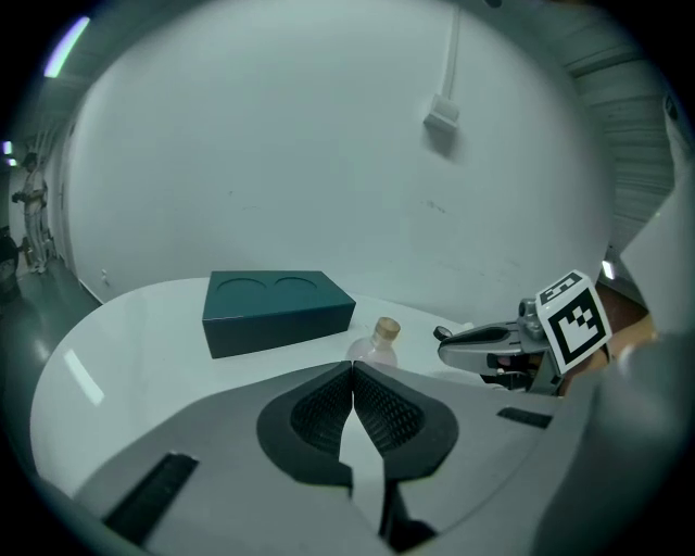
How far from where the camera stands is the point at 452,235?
0.45 metres

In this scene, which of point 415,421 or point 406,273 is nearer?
point 415,421

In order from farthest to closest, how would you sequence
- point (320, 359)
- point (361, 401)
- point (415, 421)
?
point (320, 359) > point (361, 401) > point (415, 421)

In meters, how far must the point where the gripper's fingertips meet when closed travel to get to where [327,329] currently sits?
0.20

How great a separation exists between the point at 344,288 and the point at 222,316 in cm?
35.6

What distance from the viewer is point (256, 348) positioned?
219 mm

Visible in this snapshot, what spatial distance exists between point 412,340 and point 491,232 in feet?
1.49

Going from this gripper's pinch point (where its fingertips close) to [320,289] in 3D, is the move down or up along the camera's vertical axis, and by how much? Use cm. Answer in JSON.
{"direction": "up", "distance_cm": 3.3}

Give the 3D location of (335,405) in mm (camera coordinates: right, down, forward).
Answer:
(-9, 73, 80)

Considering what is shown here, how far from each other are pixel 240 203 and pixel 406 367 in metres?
0.58

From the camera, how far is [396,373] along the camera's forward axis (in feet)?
0.30

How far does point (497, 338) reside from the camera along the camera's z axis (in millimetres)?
165

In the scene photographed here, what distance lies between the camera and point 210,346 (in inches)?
6.70

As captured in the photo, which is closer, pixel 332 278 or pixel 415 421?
pixel 415 421

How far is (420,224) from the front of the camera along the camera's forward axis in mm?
434

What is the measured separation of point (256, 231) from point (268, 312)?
32.2 cm

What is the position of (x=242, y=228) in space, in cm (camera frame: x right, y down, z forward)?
(-31.8, -15.0, 42.3)

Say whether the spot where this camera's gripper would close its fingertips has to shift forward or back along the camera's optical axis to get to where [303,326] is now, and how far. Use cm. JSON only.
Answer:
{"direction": "forward", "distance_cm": 14.8}

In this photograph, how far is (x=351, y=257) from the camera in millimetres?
465

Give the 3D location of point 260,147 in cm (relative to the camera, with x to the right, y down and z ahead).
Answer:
(-24.7, -36.3, 34.3)

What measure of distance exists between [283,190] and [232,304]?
1.097 ft

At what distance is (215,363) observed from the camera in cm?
17.6

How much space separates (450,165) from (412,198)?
15.9 centimetres

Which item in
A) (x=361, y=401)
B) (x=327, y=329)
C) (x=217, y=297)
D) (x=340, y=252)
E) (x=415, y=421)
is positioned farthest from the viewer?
(x=340, y=252)

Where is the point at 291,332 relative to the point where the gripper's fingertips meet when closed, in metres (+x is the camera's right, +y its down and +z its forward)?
(-0.103, 0.033, 0.139)

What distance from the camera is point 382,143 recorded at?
35.3cm

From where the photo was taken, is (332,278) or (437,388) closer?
(437,388)
